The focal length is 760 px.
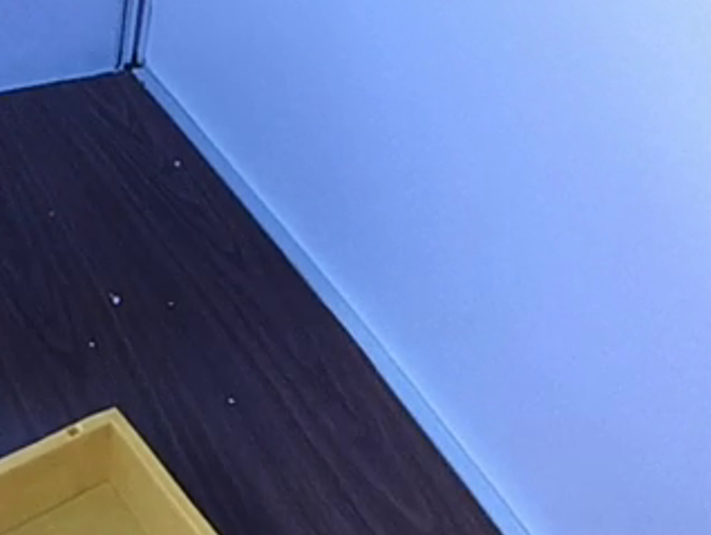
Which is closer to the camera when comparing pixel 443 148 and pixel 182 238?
pixel 443 148

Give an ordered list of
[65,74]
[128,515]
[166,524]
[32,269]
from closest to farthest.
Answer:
[166,524] → [128,515] → [32,269] → [65,74]

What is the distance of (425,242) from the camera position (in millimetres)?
632

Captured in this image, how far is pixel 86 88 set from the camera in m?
0.854

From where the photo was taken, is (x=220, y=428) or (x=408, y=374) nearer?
(x=220, y=428)

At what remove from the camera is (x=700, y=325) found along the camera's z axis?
0.449 m

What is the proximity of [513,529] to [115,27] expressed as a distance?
0.759 metres

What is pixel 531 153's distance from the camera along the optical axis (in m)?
0.529

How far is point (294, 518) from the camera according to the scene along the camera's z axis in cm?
53.0

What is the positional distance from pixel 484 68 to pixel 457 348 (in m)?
0.228

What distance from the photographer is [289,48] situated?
71.4 centimetres

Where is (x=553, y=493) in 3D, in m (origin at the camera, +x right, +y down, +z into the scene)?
(0.160, 0.173, 0.569)

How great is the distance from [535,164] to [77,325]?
15.07 inches

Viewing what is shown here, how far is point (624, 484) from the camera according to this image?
514 millimetres

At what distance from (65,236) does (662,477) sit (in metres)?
0.543

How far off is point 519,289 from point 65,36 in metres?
0.652

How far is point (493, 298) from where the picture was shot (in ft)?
1.921

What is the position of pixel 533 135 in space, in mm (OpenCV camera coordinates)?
(126, -93, 524)

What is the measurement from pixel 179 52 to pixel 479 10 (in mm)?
459

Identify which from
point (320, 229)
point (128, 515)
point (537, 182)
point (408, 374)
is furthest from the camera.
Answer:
point (320, 229)

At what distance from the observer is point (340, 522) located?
1.767 ft

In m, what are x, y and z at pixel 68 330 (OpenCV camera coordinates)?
(-0.234, 0.050, 0.588)

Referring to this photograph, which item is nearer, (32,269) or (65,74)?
(32,269)
